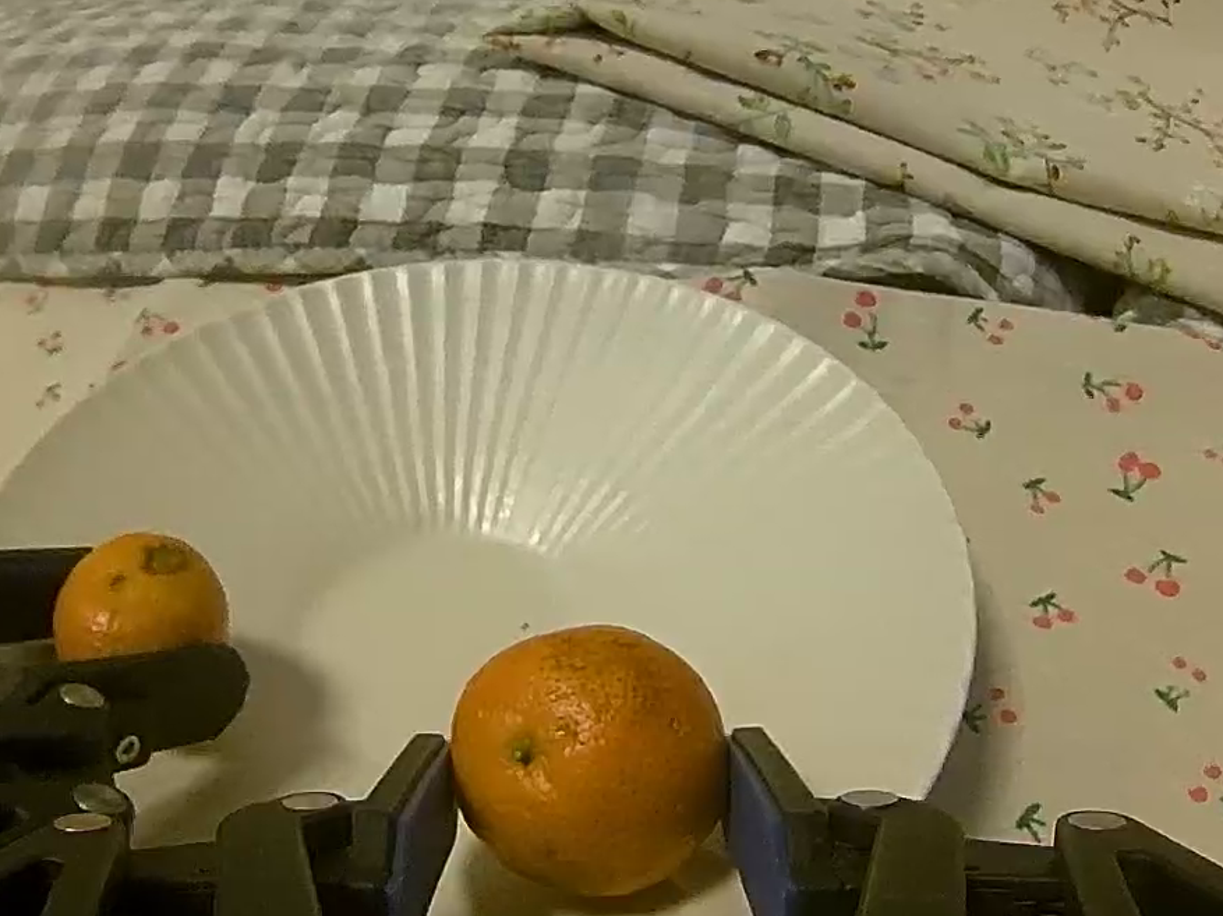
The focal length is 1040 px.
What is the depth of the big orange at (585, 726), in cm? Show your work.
True span ≈ 3.6 cm
Endpoints: (577, 628), (600, 896)
Span in pixels = √((600 - 577)² + (896 - 628)²) = 269 px
Distance from the camera = focal length × true span / span in pixels = 1040 × 3.6 / 269 = 13.9 cm
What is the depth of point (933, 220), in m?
0.312
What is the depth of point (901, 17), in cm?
41.6
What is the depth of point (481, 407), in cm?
27.0
